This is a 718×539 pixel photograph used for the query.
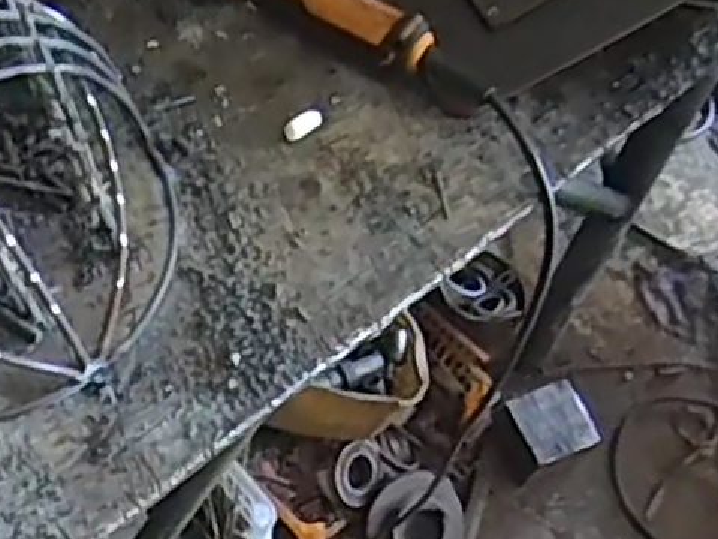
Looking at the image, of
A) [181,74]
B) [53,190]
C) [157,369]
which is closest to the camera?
[157,369]

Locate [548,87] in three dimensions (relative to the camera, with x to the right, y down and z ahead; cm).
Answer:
(11.4, -11.1, 64.1)

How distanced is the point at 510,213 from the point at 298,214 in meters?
0.121

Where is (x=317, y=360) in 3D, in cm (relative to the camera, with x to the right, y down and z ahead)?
(-2.2, 4.8, 52.7)

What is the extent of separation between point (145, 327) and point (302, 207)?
118 millimetres

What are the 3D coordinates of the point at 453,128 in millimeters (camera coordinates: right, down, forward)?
(55, -84, 620)

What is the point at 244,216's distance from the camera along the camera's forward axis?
0.576 m

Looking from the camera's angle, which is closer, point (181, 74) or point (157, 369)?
point (157, 369)

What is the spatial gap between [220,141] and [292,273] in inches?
4.08

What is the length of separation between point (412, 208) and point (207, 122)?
136 mm

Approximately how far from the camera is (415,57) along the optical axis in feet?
2.016

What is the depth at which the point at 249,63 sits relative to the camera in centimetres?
64.0

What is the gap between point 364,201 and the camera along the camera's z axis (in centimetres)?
58.7

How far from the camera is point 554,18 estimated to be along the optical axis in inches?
24.85

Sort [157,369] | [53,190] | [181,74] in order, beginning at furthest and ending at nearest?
[181,74] > [53,190] > [157,369]

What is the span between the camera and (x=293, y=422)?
126.3 centimetres

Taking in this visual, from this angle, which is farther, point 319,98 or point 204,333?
point 319,98

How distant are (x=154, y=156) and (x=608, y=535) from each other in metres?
1.033

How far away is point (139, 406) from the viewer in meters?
0.502

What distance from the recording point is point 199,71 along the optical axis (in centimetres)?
63.3

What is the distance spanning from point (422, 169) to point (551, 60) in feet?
0.353

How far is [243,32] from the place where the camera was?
2.134ft

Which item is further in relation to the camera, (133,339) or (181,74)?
(181,74)
